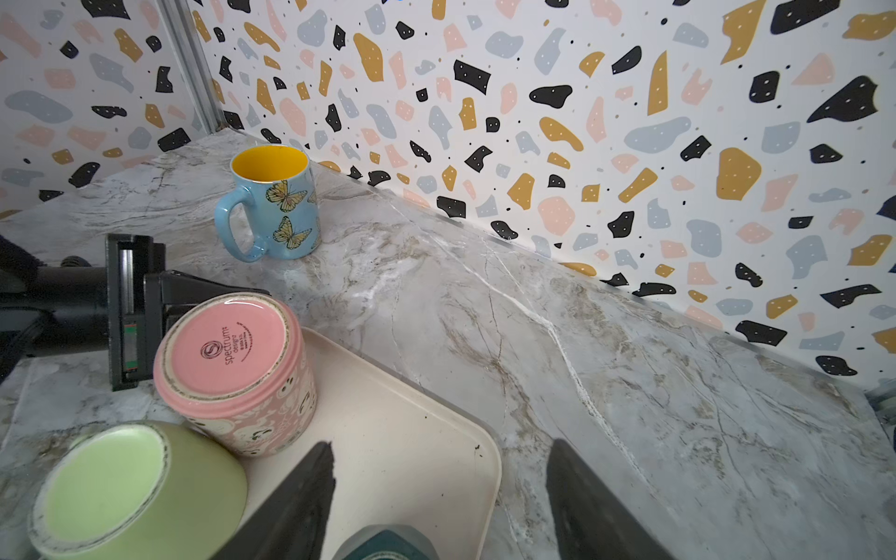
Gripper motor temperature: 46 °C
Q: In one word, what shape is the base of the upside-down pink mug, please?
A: Round
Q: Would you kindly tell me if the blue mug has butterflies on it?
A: Yes, the blue mug is decorated with butterflies.
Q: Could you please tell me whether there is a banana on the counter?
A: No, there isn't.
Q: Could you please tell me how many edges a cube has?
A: A cube has twelve edges.
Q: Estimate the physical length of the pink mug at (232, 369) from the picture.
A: Approximately 131 millimetres.
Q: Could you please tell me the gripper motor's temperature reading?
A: 46 °C
